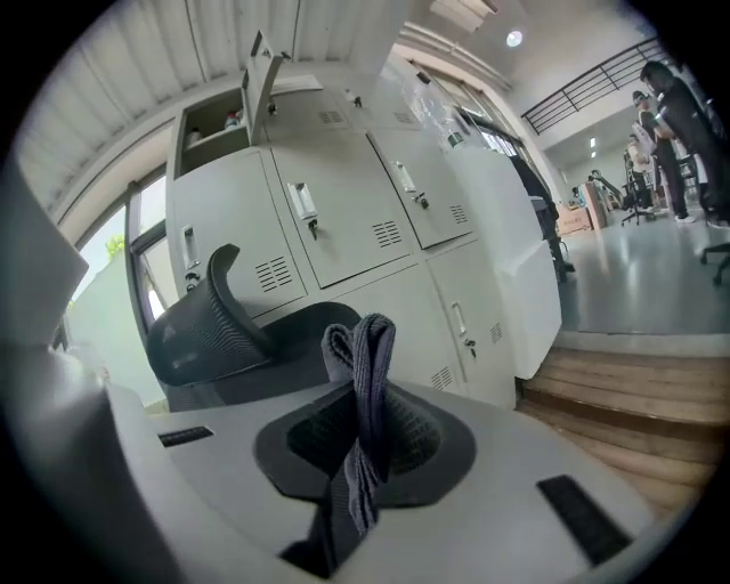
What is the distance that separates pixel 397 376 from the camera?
42.3 centimetres

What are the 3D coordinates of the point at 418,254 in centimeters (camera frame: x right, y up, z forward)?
(13.6, 10.7, 46.8)

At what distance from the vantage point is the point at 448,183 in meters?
0.54

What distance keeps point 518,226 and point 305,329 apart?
0.95m

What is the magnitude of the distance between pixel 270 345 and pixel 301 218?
12.68 inches

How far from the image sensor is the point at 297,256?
370mm

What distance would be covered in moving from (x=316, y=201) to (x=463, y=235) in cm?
47.7

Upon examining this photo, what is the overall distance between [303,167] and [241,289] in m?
0.35

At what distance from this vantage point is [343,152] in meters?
0.42

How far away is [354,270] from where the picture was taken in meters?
0.41

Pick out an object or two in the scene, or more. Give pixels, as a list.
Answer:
- folded cloth (363, 375)
- backrest (205, 332)

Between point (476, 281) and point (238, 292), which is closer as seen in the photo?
point (238, 292)

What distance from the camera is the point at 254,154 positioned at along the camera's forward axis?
1.135ft

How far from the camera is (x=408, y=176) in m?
0.48

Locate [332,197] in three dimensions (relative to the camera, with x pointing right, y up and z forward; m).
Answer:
(-0.094, 0.243, 0.405)

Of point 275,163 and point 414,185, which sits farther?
point 414,185

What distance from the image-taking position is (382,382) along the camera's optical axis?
91 mm

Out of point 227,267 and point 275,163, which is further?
point 275,163
